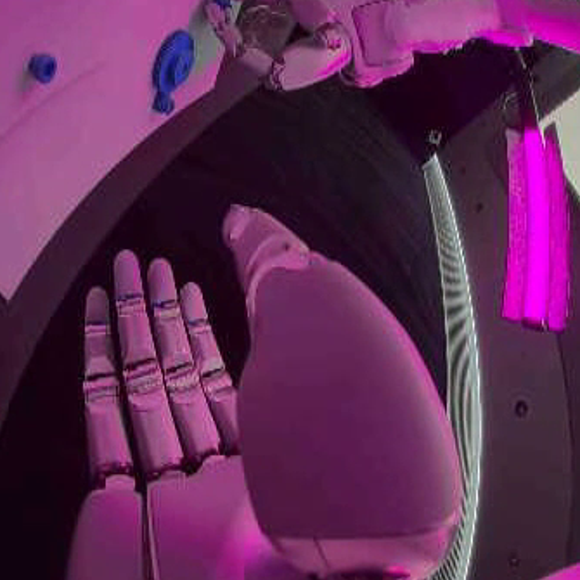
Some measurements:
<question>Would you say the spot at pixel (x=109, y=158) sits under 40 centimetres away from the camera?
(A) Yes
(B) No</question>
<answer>A</answer>
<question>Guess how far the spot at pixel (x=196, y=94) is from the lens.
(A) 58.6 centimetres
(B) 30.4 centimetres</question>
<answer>B</answer>
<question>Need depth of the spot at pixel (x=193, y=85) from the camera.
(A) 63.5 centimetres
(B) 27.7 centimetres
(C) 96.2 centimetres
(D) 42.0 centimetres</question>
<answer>B</answer>
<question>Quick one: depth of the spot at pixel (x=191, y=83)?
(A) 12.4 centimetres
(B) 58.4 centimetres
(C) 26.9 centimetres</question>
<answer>C</answer>
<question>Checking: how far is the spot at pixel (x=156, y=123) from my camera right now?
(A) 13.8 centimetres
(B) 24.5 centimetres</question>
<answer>B</answer>
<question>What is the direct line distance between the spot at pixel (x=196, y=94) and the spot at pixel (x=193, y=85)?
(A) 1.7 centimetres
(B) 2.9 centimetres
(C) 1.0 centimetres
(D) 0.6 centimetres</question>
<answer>B</answer>
